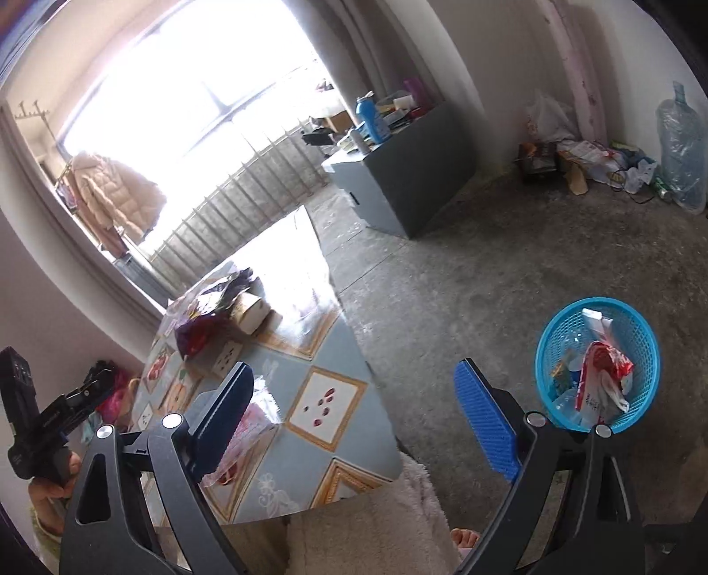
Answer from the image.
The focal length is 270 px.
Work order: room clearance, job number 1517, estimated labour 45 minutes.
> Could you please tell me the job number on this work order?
The job number is 1517.
> how far away is the concrete floor at (487, 274) from the camera in this shot
Measure in millimetres. Number only.
775
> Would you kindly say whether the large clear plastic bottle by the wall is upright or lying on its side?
The large clear plastic bottle is standing upright.
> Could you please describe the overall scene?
This is a tilted view of a lived-in room with a bare floor, a patterned table and a bright window with railings. Clothes hang near the window, and various items are piled on a cabinet and along the wall. Parts of the grippers are visible at the bottom of the view.
> Estimate the distance between the camera and point (428, 179). Measure in millimetres. Number only.
1030
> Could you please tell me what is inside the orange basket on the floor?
The basket on the floor is actually blue, and it holds discarded wrappers and plastic.
> Which one is deeper in the image, the grey cabinet at (399, 178) or point (345, 430)?
grey cabinet at (399, 178)
> Which is the closer of the two, point (499, 91) or the wrapper at (247, 432)?
wrapper at (247, 432)
